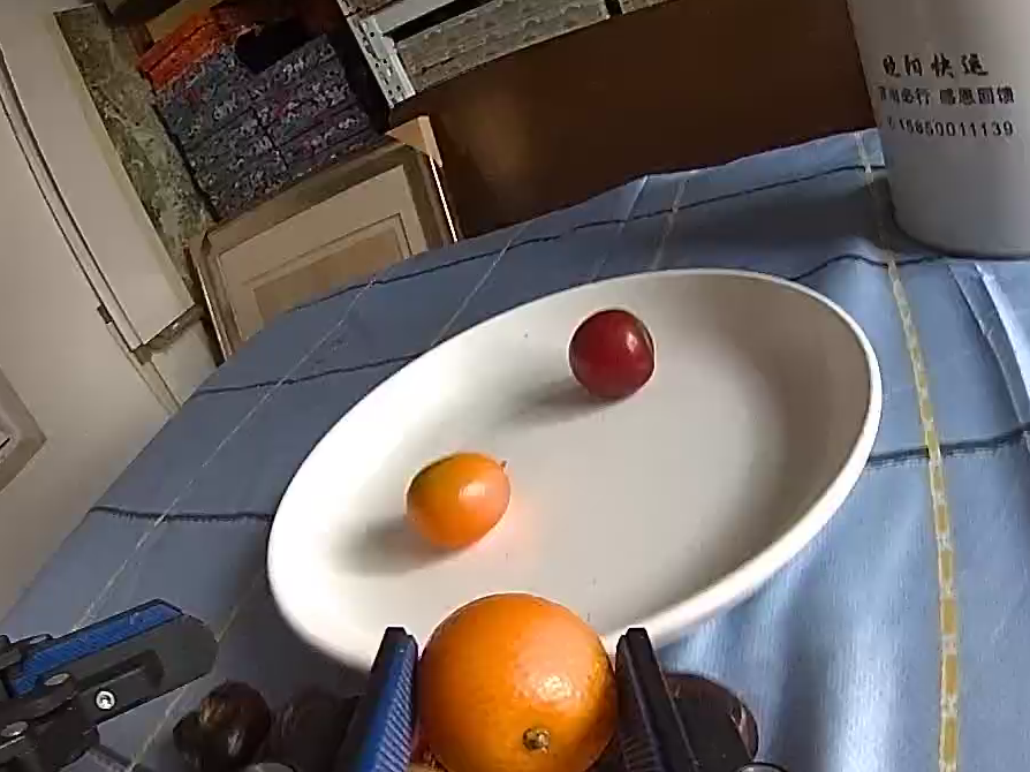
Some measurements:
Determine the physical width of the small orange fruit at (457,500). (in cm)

4.3 centimeters

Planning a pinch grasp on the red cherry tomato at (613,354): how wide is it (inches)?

1.6 inches

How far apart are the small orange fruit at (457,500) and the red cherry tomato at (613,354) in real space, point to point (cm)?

10.0 centimeters

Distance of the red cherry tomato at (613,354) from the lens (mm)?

313 millimeters

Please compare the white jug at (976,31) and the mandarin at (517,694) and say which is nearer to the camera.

the mandarin

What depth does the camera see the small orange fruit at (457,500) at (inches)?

10.7 inches

